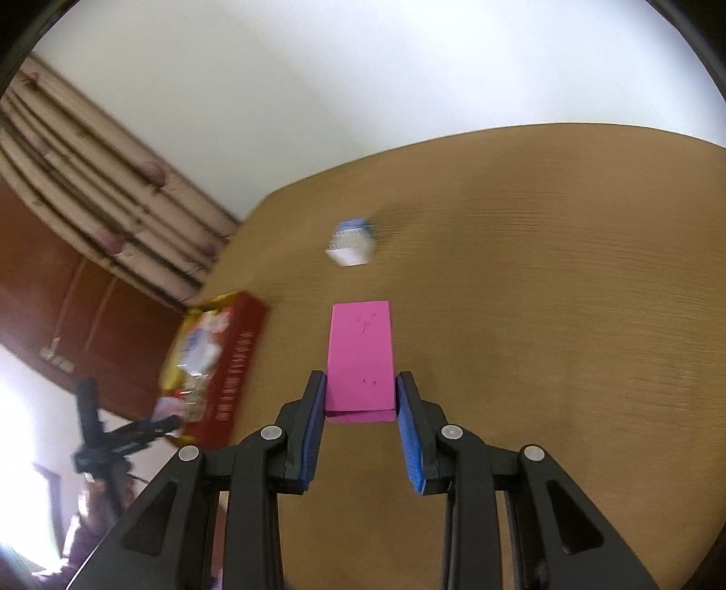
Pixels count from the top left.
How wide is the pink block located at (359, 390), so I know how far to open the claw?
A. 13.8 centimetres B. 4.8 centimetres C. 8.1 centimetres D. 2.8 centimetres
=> D.
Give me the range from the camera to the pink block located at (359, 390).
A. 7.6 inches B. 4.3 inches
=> B.
